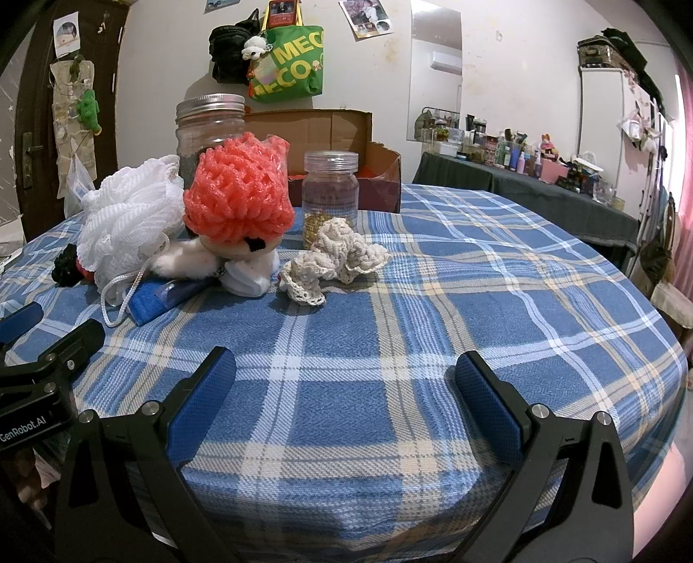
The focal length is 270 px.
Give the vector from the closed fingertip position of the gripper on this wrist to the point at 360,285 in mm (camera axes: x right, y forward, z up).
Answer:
(9, 39, 31)

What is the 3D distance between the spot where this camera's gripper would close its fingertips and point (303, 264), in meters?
0.047

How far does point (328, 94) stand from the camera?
109.9cm

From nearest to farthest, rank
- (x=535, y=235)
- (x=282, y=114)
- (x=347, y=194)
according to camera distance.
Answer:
(x=347, y=194)
(x=535, y=235)
(x=282, y=114)

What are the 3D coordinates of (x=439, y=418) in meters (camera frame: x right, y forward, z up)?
(0.035, 0.084, -0.052)

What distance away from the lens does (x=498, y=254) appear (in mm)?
202

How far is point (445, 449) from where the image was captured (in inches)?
2.79

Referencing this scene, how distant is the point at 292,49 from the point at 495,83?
3.660 feet

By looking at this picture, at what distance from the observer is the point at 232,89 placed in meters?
1.034

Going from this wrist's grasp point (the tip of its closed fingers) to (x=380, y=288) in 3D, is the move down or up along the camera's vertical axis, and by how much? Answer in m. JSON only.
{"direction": "up", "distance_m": 0.029}

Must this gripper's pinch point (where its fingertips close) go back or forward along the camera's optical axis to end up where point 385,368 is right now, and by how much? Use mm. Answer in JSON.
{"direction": "back", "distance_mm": 20}

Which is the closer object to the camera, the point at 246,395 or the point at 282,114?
the point at 246,395

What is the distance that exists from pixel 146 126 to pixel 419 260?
5.614ft

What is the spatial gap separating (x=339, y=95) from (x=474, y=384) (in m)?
1.383

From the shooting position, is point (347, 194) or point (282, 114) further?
point (282, 114)

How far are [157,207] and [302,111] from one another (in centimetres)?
43.6

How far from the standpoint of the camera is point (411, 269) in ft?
0.603

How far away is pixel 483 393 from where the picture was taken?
79 millimetres

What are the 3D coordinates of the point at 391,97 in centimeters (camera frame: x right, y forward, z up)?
(23.9, 111.5, 89.8)

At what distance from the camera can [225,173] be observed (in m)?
0.106

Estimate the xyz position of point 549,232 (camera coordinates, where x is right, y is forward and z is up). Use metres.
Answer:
(0.280, 0.282, 0.060)

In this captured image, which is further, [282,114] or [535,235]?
[282,114]

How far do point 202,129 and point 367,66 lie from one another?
1.303 m

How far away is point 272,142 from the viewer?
135 millimetres

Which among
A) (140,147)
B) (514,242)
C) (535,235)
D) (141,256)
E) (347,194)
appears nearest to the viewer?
(141,256)

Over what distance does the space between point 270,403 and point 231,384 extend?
20 mm

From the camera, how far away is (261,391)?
0.095m
